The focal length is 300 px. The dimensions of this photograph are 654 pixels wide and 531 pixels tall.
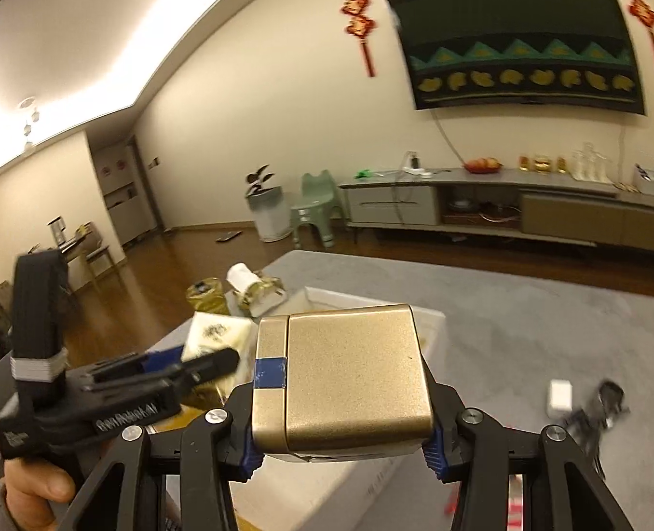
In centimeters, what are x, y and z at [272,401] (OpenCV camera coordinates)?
(-1.6, 3.8, 7.7)

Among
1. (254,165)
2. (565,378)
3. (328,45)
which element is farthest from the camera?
(254,165)

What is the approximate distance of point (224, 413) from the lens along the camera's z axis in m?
0.077

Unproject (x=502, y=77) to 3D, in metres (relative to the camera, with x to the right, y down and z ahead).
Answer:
(0.916, -1.033, 1.147)

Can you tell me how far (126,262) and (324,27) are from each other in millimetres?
4157

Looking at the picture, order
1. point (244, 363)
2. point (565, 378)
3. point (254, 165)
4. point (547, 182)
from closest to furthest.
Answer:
point (244, 363) → point (565, 378) → point (547, 182) → point (254, 165)

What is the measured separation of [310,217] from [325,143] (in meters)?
0.617

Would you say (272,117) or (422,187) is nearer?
(422,187)

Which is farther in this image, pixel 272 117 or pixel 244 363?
pixel 272 117

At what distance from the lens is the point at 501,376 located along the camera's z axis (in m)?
0.341

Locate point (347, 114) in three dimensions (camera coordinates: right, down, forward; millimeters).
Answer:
(139, -1101, 1963)

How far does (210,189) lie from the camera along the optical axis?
351.8cm

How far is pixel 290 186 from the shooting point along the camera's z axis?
8.660 feet

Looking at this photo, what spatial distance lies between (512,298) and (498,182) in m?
1.062

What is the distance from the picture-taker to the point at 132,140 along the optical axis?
4455 mm

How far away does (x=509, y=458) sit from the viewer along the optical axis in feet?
0.180

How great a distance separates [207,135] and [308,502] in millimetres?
3609

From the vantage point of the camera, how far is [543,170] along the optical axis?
1300 millimetres

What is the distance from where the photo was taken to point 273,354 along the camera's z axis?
8.7 cm

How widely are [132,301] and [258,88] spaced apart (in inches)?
89.67

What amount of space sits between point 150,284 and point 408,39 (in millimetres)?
3028

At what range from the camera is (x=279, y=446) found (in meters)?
0.070

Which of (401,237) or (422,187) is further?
(401,237)
